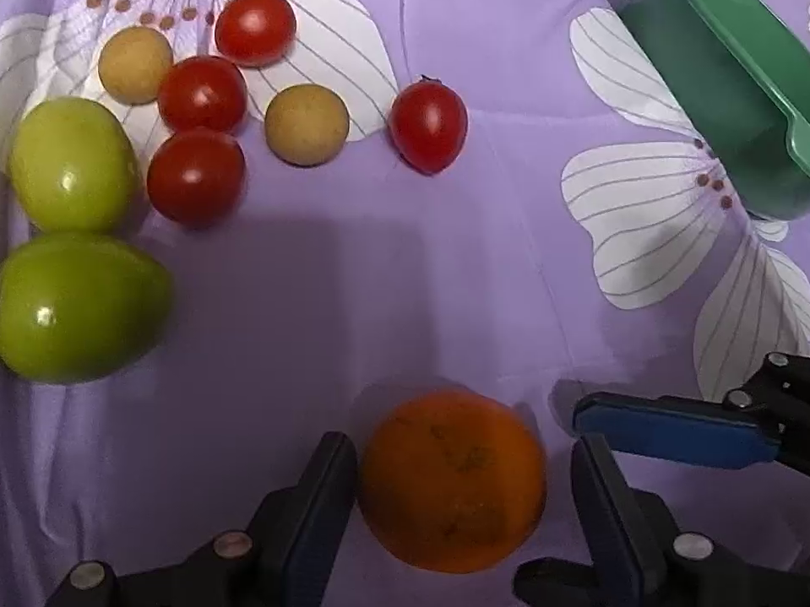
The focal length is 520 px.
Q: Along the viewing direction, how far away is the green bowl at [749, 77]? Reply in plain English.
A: 19.3 cm.
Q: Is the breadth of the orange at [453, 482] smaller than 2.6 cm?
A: no
